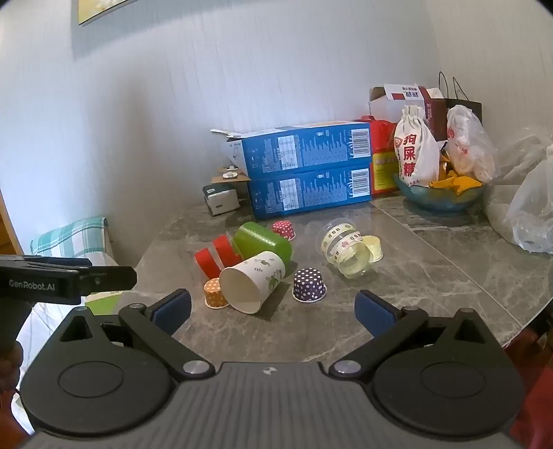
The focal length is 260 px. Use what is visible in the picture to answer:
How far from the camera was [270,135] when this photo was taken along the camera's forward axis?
1.798ft

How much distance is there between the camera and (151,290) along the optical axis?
425mm

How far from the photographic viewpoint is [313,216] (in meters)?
0.61

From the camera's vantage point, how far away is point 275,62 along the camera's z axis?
0.70 m

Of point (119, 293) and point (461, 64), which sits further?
point (461, 64)

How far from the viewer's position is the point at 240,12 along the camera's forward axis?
0.61 m

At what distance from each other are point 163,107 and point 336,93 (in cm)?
57.1

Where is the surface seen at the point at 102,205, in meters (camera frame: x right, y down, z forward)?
(-0.638, -0.094, 0.800)

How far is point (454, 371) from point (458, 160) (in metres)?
0.56

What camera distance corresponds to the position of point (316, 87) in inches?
29.48

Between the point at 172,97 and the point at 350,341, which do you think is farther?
the point at 172,97

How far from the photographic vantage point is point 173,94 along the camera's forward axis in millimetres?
701

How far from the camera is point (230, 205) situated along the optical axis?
72.7cm

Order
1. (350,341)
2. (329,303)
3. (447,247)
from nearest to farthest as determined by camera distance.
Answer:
(350,341)
(329,303)
(447,247)

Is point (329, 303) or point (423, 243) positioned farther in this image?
point (423, 243)

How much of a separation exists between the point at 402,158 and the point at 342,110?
380 mm

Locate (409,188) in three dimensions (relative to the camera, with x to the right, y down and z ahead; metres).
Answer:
(0.291, -0.092, 0.497)

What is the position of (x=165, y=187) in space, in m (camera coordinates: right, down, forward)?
(-0.372, -0.149, 0.814)

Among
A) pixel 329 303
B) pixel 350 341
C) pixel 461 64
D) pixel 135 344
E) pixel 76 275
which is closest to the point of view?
pixel 135 344

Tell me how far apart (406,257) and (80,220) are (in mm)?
1050

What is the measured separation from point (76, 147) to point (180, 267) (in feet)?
2.28

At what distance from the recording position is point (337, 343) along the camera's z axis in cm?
26.8

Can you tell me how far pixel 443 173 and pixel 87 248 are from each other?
1100 mm
